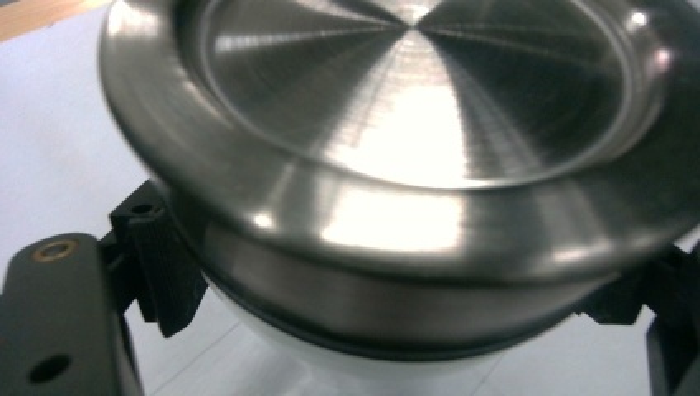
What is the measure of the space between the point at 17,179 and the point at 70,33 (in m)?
0.146

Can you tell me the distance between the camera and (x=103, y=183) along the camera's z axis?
0.203 meters

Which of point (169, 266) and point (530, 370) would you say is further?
point (530, 370)

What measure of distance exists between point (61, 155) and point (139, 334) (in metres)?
0.127

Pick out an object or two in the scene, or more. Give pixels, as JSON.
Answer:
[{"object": "round brushed-steel container", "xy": [413, 124]}]

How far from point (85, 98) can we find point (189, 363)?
0.650ft

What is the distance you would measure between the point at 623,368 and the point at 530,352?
0.040 m

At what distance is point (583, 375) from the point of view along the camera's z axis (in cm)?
15.4

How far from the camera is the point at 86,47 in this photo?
272mm

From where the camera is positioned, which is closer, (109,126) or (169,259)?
(169,259)

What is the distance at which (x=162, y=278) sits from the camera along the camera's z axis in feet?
0.257

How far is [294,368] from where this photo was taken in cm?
15.3

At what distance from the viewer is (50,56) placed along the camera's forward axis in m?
0.265

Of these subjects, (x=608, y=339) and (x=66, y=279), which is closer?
(x=66, y=279)

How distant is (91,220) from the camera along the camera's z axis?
0.191m

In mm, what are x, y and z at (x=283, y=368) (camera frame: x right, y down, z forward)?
(-28, 74, 153)

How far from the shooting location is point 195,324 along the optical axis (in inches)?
6.43

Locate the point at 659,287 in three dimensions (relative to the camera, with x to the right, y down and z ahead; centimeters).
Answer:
(6.4, 1.9, 7.3)
